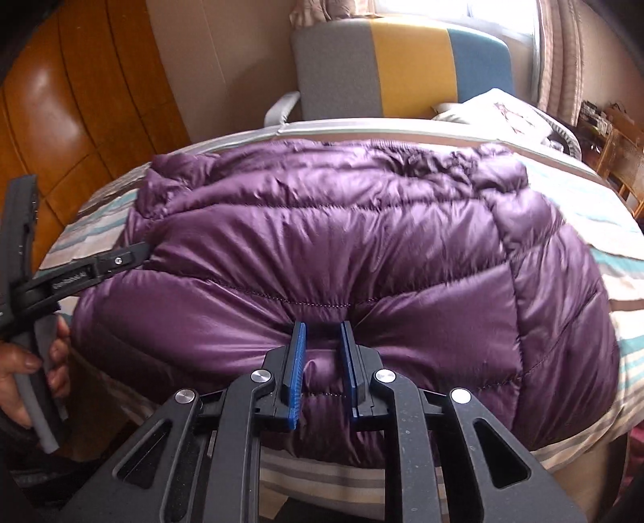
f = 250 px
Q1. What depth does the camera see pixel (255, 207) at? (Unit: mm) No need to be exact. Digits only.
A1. 167

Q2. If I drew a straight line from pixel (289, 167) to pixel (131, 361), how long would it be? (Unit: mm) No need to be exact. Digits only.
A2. 192

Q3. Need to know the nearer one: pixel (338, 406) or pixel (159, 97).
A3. pixel (338, 406)

